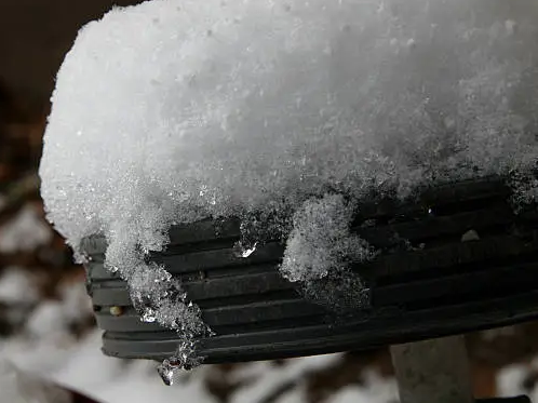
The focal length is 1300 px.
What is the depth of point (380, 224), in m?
0.383
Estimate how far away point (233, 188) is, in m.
0.386
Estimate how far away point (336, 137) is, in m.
0.383
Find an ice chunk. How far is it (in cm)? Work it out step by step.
Pixel: (322, 240)
Edge pixels: (292, 280), (349, 204)
Apparent size = √((349 − 292)² + (280 − 204)²) = 95 px
Physical size ≈ 2.8 cm
Depth = focal length × physical size ÷ apparent size = 1300 × 2.8 ÷ 95 = 38.3 cm
